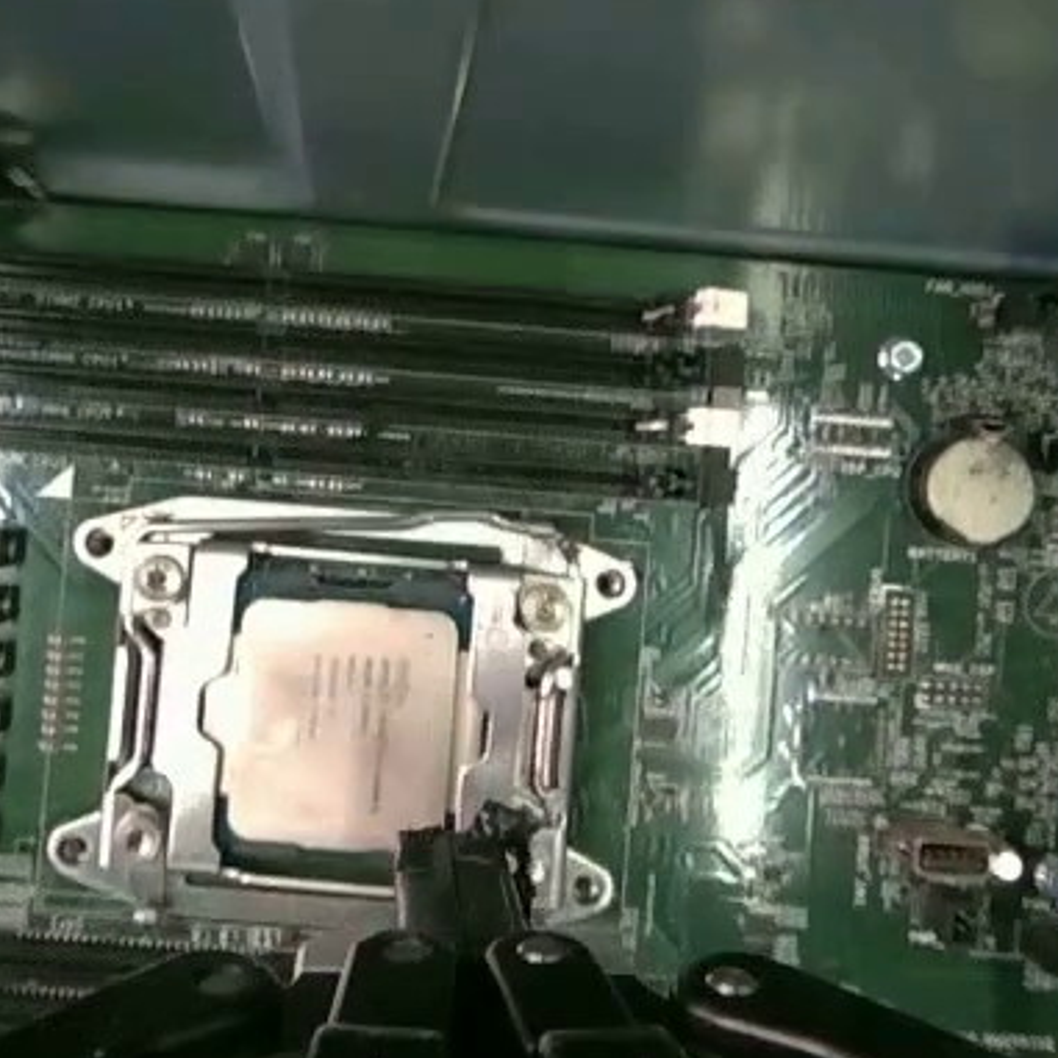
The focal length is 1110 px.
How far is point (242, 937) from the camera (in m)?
0.201
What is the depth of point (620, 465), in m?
0.205
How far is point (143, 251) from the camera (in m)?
0.208
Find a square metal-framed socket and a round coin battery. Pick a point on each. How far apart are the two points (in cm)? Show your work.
Square metal-framed socket: pixel (542, 684), depth ≈ 19.9 cm
Round coin battery: pixel (973, 487), depth ≈ 20.3 cm
Offset across the image ≈ 8.8 cm
Depth offset = 20.3 - 19.9 = 0.4 cm
Total distance = sqrt(offset across the image^2 + depth offset^2) = sqrt(8.8^2 + 0.4^2) = 8.8 cm
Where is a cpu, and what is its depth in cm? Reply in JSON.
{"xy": [337, 723], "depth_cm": 19.7}
